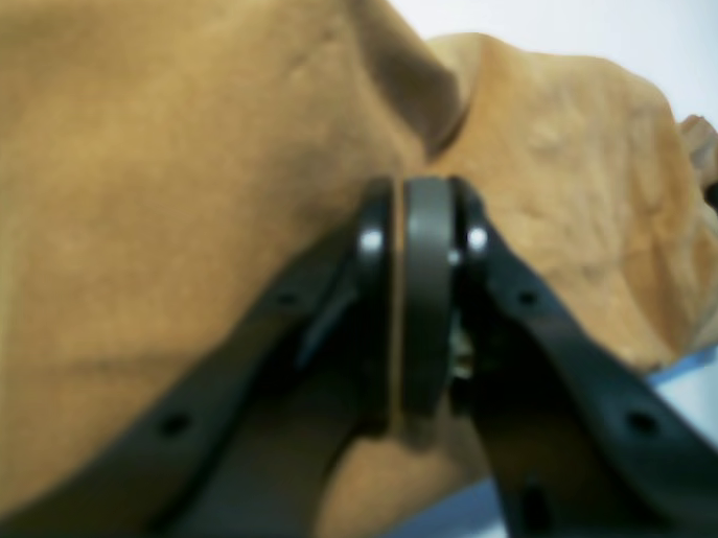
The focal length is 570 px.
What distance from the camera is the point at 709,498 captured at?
52 mm

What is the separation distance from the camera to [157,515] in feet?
0.18

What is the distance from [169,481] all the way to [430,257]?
0.175 ft

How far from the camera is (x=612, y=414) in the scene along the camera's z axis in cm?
6.3

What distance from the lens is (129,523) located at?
0.05 metres

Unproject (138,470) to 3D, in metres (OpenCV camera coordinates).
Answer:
(-0.022, 0.020, 0.060)

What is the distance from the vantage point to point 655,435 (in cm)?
6.0

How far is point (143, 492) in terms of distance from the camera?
5.8 centimetres

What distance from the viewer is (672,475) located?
55mm

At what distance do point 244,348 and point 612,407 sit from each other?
1.84 inches

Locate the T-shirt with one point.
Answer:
(152, 126)

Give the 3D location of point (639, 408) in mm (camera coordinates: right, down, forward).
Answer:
(32, 16, 63)

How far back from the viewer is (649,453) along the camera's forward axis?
2.27 inches
